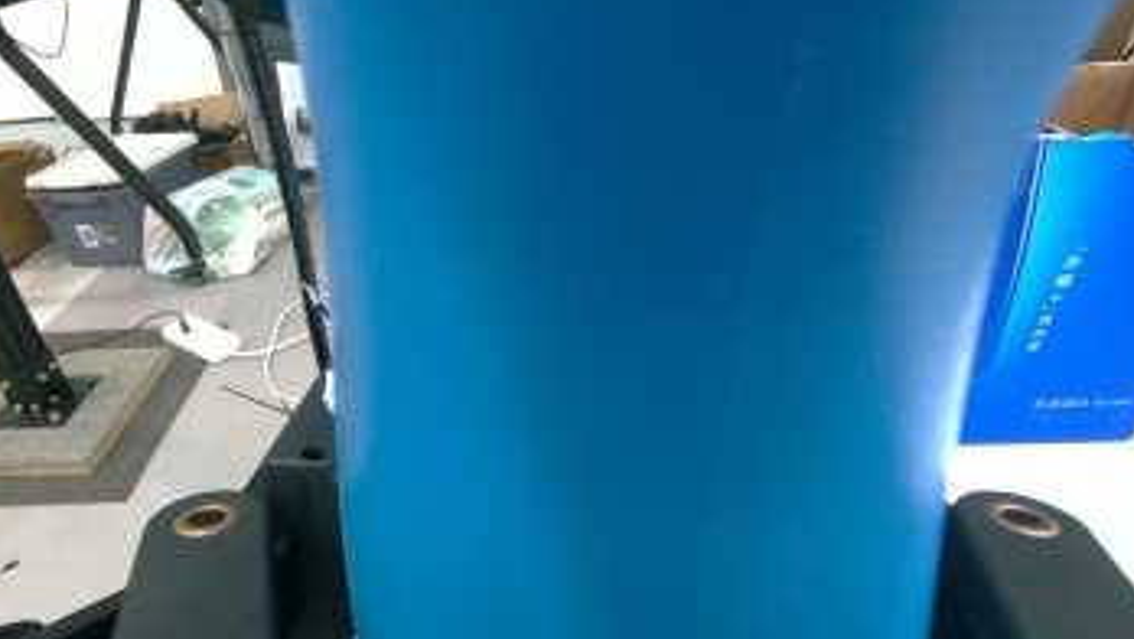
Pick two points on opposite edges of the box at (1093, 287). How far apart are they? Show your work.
Physical span ≈ 18.6 cm
Edge pixels: (1067, 439), (1133, 67)
Span in pixels = √((1133 − 1067)² + (439 − 67)²) = 378 px
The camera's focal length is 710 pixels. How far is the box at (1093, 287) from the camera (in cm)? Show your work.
Distance = focal length × physical span / span in pixels = 710 × 18.6 / 378 = 34.9 cm
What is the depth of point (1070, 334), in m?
0.321
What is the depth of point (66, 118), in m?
1.945
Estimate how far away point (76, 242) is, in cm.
231.1
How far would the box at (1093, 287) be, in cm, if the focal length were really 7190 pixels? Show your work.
Distance = focal length × physical span / span in pixels = 7190 × 18.6 / 378 = 353.8 cm
